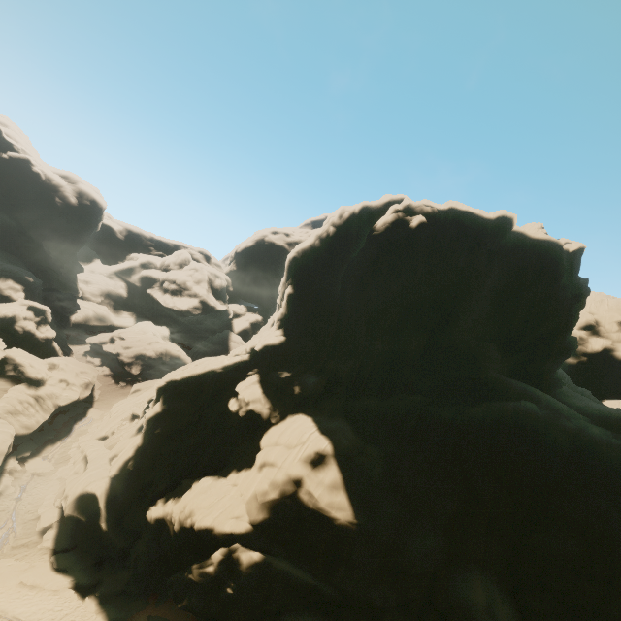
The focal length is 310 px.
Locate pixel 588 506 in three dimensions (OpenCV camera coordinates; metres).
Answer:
(19.85, 14.03, 22.17)

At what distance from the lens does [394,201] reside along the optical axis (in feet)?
109

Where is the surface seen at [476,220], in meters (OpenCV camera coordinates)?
(17.38, -9.38, 32.44)

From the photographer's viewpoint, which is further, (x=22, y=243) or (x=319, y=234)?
(x=22, y=243)

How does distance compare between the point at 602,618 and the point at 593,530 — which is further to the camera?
the point at 593,530

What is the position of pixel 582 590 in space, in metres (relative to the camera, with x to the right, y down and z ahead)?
(16.97, 17.45, 19.36)

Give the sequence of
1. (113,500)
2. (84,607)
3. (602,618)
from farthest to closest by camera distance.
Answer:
1. (113,500)
2. (84,607)
3. (602,618)

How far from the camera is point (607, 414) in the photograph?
29469 mm

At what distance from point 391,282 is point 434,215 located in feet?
25.8

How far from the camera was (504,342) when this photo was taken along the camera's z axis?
34.6 metres

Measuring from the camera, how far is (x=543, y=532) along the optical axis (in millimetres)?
23062

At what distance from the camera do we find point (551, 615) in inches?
766

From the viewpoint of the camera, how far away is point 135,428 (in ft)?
118

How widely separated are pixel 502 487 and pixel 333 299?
22.8 m

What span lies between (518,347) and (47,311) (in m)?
69.3

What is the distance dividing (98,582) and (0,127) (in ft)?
270

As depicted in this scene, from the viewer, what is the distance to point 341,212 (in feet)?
113

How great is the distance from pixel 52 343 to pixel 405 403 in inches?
2153

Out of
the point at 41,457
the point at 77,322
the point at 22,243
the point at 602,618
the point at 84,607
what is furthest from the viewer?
the point at 77,322

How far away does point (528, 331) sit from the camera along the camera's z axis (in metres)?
34.6

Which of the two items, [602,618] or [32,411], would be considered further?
[32,411]

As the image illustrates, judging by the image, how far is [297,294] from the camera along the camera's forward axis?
35.2 meters

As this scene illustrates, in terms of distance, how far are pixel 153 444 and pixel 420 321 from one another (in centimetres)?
2922
